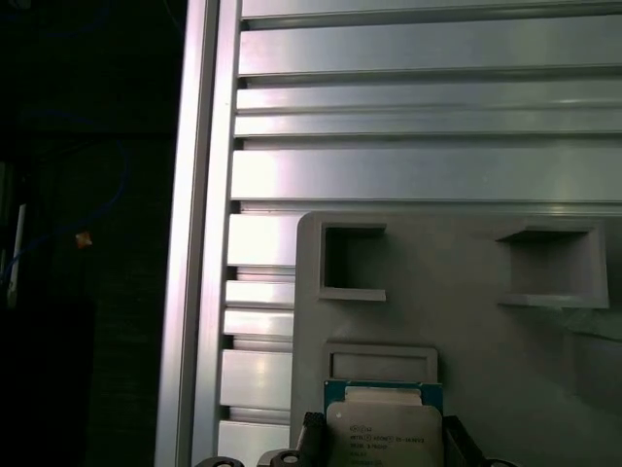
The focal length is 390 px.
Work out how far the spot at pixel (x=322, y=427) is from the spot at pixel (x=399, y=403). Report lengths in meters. Around 0.030m, point to point.
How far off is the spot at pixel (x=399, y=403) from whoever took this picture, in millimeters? Looks like 143mm.
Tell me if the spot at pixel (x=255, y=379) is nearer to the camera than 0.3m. yes
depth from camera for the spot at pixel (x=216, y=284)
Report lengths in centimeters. I'd say 21.8cm.
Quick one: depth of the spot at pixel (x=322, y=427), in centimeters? Looks like 14.3cm.
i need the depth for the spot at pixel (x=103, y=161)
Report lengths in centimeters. I'd estimate 117.1cm.
